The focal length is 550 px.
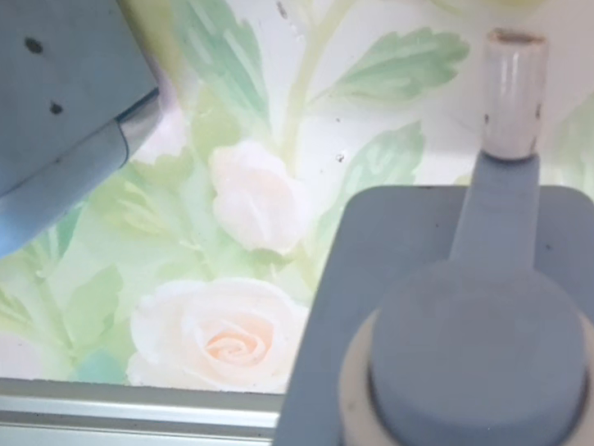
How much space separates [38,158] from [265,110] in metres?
0.069

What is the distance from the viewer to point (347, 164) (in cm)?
19.8

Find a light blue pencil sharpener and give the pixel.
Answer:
[476, 346]

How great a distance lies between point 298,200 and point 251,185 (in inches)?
0.67

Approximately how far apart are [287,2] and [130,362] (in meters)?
0.165

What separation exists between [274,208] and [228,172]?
20 mm

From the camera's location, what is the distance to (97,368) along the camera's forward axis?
278 mm

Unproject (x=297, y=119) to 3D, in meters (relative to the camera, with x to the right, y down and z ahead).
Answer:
(0.001, -0.033, 0.194)

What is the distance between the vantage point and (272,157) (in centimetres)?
20.4

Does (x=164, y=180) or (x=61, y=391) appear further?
(x=61, y=391)

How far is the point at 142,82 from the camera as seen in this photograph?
0.186m

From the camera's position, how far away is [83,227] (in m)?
0.238

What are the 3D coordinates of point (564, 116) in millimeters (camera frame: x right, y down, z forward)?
(89, -33, 168)

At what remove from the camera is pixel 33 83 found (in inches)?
5.93

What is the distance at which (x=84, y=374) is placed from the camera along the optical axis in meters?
0.281

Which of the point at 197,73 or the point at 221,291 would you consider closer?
the point at 197,73

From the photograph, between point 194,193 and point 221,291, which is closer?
point 194,193

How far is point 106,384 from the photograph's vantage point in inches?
11.25
